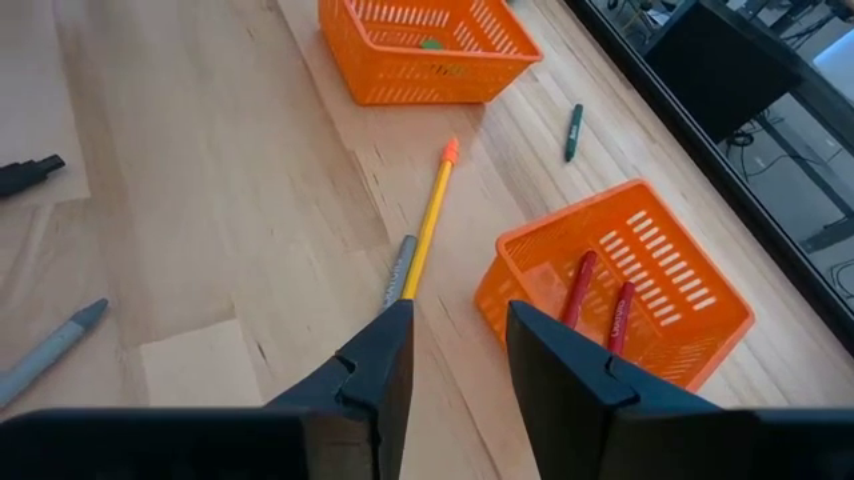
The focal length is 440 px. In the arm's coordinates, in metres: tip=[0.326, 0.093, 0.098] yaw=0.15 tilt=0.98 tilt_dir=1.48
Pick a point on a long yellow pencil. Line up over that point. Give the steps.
Long yellow pencil: at (427, 232)
Where the gripper would land: (360, 413)
Gap right in the picture ≈ 0.031 m
Gap up in the picture ≈ 0.108 m
Picture right, in the arm's axes = (cos(yaw), sin(yaw)) = (cos(0.15), sin(0.15)) = (0.989, 0.149)
Picture up, in the arm's axes = (-sin(yaw), cos(yaw)) = (-0.149, 0.989)
Move = gap right × picture right + gap up × picture up = 0.031 × (0.989, 0.149) + 0.108 × (-0.149, 0.989) = (0.015, 0.111) m
New position = tip + move = (0.326, 0.093) + (0.015, 0.111) = (0.341, 0.204) m
Distance to move = √(0.015² + 0.111²) = 0.112 m
Lined up before moving (within 0.02 m)? 0.112 ≥ 0.02, so no
